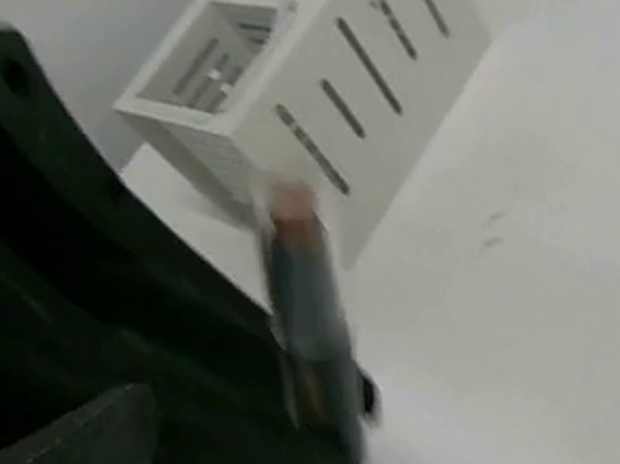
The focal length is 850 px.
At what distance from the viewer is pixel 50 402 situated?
0.580 ft

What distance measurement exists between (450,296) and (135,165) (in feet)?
1.133

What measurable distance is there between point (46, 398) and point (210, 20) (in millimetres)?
385

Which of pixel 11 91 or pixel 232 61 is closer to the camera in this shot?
pixel 11 91

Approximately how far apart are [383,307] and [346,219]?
5.9 cm

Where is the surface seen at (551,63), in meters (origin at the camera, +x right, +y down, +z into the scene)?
(0.153, -0.107, 0.531)

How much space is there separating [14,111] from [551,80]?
412mm

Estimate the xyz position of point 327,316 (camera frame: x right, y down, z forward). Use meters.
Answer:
(0.004, 0.017, 0.167)

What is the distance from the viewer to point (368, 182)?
20.39 inches

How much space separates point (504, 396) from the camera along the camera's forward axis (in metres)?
0.415

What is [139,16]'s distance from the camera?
82.0 cm

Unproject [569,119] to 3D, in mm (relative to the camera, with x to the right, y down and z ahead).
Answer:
(155, -67, 497)

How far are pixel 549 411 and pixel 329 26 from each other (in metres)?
0.234

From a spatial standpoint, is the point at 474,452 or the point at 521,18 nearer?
the point at 474,452

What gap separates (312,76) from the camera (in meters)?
0.468

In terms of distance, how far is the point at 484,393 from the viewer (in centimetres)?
42.2

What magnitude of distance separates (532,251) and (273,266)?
32.2 cm

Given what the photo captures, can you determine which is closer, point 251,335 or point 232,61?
point 251,335

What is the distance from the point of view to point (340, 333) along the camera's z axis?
171mm

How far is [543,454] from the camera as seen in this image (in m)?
0.385

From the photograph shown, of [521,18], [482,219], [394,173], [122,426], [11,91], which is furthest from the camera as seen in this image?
[521,18]

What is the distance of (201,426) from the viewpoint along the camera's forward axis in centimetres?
18.6

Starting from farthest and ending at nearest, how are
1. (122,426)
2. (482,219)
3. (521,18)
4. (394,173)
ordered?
(521,18) > (394,173) > (482,219) > (122,426)
